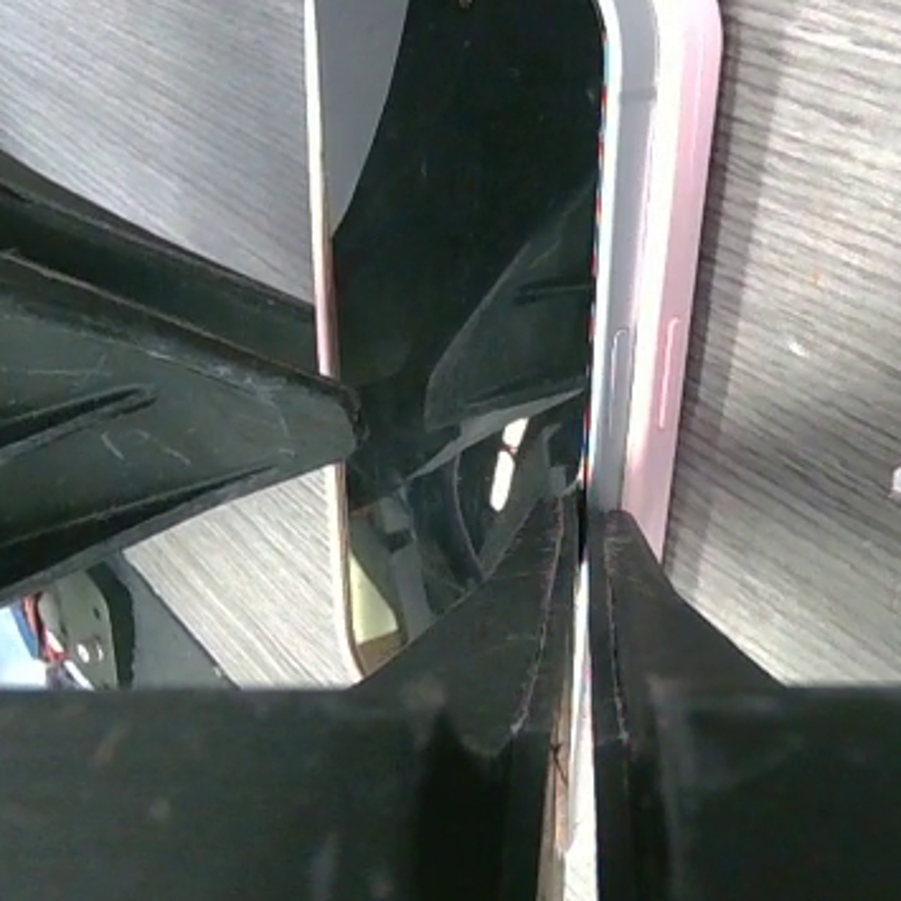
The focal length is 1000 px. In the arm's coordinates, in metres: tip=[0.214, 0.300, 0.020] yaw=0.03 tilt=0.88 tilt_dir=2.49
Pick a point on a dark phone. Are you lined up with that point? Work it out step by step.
Dark phone: pixel (463, 244)
Where the gripper would land if lowered vertically: (581, 535)
Error right in the picture ≈ -0.030 m
Error up in the picture ≈ 0.039 m
Picture right, in the arm's axes = (cos(yaw), sin(yaw)) = (cos(0.03), sin(0.03)) = (1.000, 0.030)
Picture up, in the arm's axes = (-sin(yaw), cos(yaw)) = (-0.030, 1.000)
Move = error right × picture right + error up × picture up = -0.030 × (1.000, 0.030) + 0.039 × (-0.030, 1.000) = (-0.031, 0.038) m
Goal = tip + move = (0.214, 0.300) + (-0.031, 0.038) = (0.183, 0.338) m
Length of the move = √((-0.031)² + 0.038²) = 0.049 m
Lined up (within 0.02 m)? 0.049 ≥ 0.02, so no
